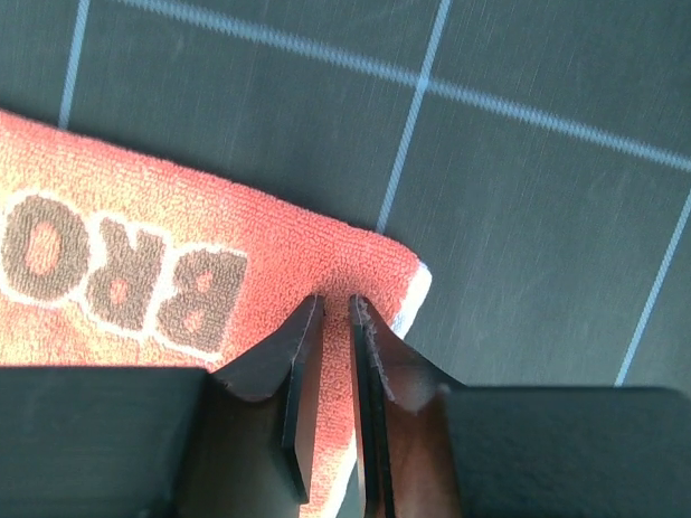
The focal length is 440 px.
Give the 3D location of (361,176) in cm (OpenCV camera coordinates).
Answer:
(0.5, -2.8, 14.6)

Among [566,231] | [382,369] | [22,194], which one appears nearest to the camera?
[382,369]

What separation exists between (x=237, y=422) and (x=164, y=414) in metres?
0.015

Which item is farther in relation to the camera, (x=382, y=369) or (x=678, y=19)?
(x=678, y=19)

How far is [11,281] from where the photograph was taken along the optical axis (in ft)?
0.450

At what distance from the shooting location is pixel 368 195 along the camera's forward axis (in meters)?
0.148

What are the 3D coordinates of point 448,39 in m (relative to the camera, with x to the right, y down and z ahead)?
(0.034, -0.071, 0.141)

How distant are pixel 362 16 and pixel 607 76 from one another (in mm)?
85

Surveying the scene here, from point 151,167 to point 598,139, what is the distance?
14.9 centimetres

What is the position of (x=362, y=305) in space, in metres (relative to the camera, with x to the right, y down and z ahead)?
(0.005, 0.014, 0.135)

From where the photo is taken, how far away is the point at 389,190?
148 mm

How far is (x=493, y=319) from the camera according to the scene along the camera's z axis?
0.516 feet

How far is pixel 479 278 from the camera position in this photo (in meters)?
0.155

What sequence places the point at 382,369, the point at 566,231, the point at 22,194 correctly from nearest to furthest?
1. the point at 382,369
2. the point at 22,194
3. the point at 566,231

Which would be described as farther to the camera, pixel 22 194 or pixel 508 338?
pixel 508 338

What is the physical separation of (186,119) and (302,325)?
7.9 cm

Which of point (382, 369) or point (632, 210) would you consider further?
point (632, 210)

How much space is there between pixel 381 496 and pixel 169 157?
119 millimetres

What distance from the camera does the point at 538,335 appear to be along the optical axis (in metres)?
0.159

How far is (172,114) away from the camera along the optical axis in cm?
14.0

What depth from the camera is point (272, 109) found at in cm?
14.1

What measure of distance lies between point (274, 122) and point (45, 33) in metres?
0.075

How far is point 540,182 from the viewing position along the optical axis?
0.494 feet
